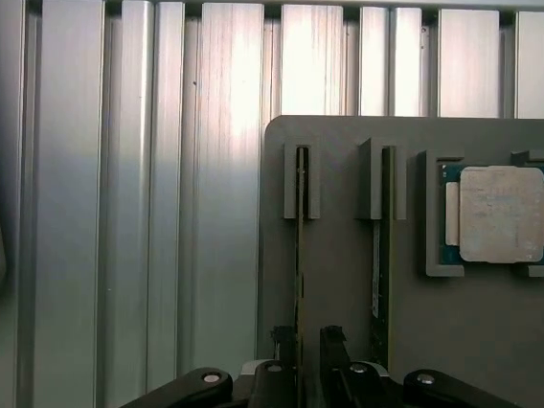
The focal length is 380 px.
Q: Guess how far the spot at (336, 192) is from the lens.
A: 18.0 centimetres
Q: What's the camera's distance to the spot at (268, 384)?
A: 9.5 centimetres
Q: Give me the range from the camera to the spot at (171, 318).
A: 18.6 centimetres
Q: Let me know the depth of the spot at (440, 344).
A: 17.7 centimetres
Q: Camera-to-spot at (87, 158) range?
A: 18.8 centimetres
